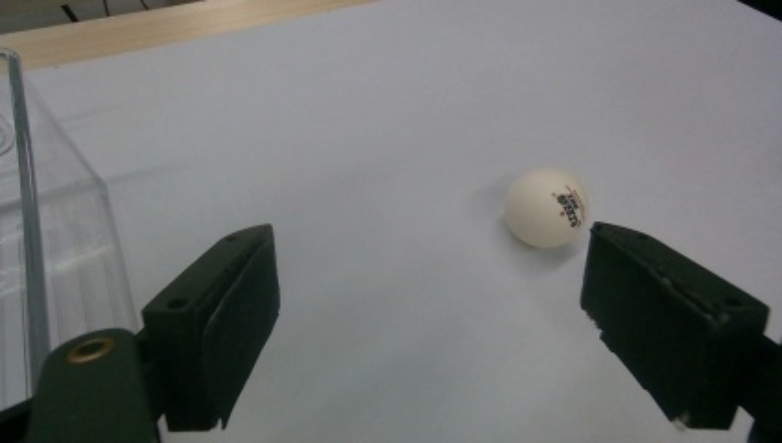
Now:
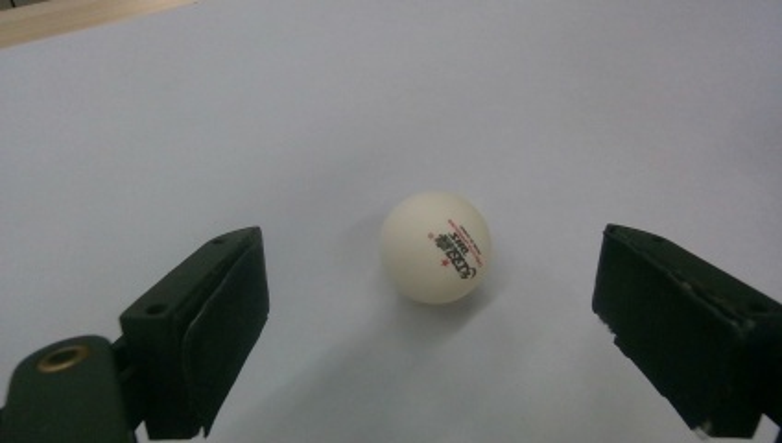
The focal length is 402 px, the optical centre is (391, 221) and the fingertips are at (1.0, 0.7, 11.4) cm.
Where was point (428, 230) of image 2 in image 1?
[552, 191]
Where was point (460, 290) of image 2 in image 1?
[565, 237]
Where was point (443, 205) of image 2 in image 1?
[560, 176]
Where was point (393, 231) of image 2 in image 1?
[517, 193]
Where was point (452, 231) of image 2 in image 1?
[568, 193]
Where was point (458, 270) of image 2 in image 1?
[570, 220]
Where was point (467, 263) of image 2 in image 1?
[576, 216]
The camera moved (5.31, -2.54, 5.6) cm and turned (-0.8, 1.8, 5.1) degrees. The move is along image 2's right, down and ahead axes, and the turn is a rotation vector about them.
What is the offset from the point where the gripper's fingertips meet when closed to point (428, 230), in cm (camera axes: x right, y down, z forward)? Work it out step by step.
Same point in image 1: (552, 191)
Lens distortion: small
Corrected for the turn = (552, 191) rotated by (0.8, -1.8, -5.1) degrees = (534, 172)
Parallax in x = 534 − 428 = 106 px
Pixels from centre = 534 − 391 = 143 px
Depth = (focal length × move right − pixels from centre × move ahead) ÷ parallax = (402 × 5.31 − 143 × 5.6) ÷ 106 = (2134.62 − 800.8) ÷ 106 = 1333.82 ÷ 106 = 12.6 cm
Right of the camera = (x − centre x) × depth ÷ focal length = (428 − 391) × 12.6 ÷ 402 = 1.2 cm
Down from the camera = (y − centre y) × depth ÷ focal length = (230 − 221) × 12.6 ÷ 402 = 0.3 cm
From the fingertips = (right, down, depth) − fingertips = (1.2, 0.3, 12.6) − (1.0, 0.7, 11.4) = (0.2, -0.4, 1.2) cm
Between the fingers? maybe
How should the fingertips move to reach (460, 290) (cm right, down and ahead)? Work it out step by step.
Same point in image 1: (565, 237)
Lens distortion: small
Corrected for the turn = (565, 237) rotated by (0.8, -1.8, -5.1) degrees = (551, 216)
Parallax in x = 551 − 460 = 91 px
Pixels from centre = 551 − 391 = 160 px
Depth = (focal length × move right − pixels from centre × move ahead) ÷ parallax = (402 × 5.31 − 160 × 5.6) ÷ 91 = (2134.62 − 896) ÷ 91 = 1238.62 ÷ 91 = 13.6 cm
Right of the camera = (x − centre x) × depth ÷ focal length = (460 − 391) × 13.6 ÷ 402 = 2.3 cm
Down from the camera = (y − centre y) × depth ÷ focal length = (290 − 221) × 13.6 ÷ 402 = 2.3 cm
From the fingertips = (right, down, depth) − fingertips = (2.3, 2.3, 13.6) − (1.0, 0.7, 11.4) = (1.3, 1.6, 2.2) cm
Between the fingers? no
